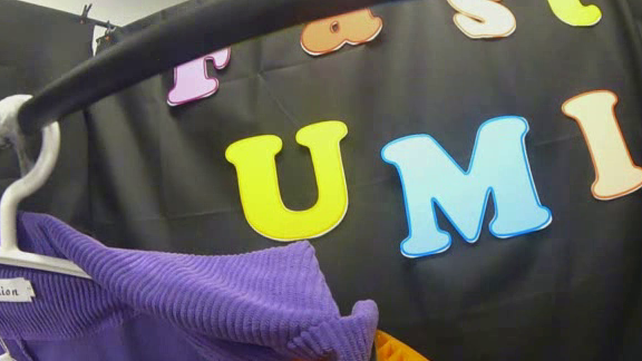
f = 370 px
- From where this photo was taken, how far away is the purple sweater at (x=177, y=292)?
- Approximately 124 millimeters
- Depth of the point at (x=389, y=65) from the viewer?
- Approximately 877 millimeters
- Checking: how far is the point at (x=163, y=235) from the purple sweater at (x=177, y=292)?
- Approximately 924 millimeters
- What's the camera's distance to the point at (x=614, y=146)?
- Approximately 653 millimeters
